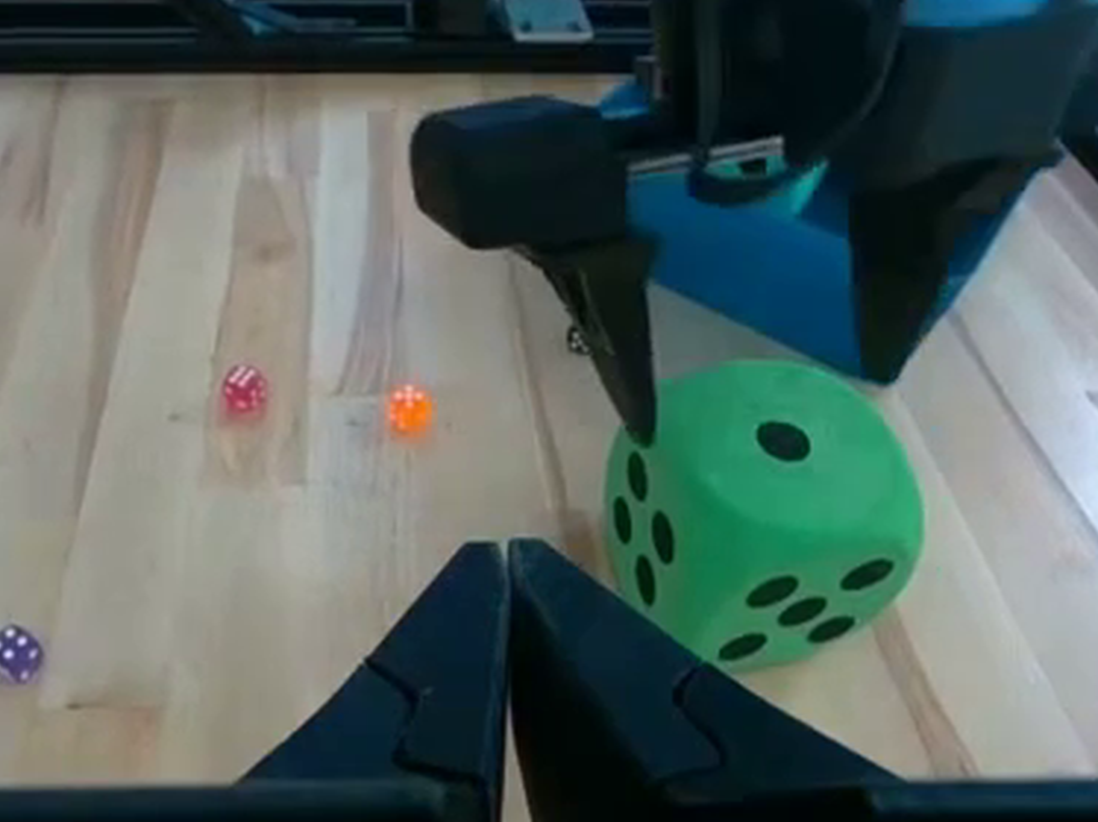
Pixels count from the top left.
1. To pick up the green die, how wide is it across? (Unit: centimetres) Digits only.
10.1
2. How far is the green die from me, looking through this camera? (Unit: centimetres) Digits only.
27.8
